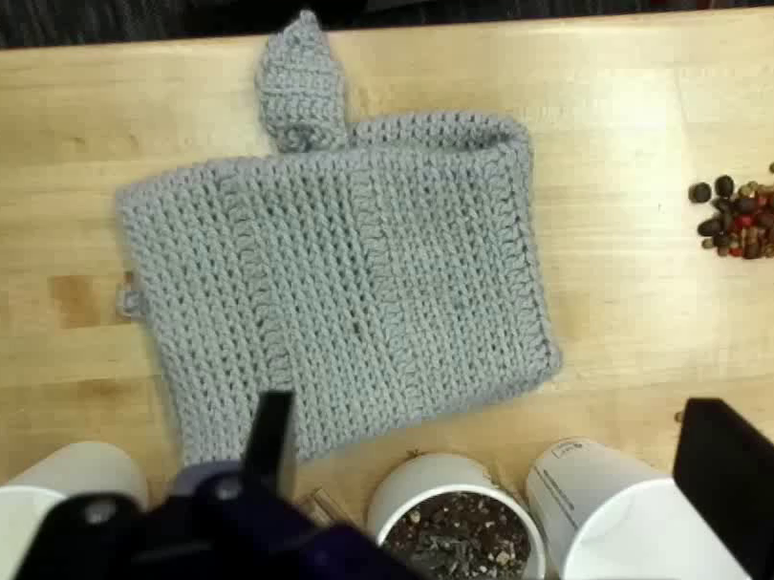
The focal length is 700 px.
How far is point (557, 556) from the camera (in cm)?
30.3
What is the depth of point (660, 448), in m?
0.377
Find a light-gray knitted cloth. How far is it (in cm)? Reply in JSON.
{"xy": [336, 261], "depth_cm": 33.5}
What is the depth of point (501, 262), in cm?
33.6
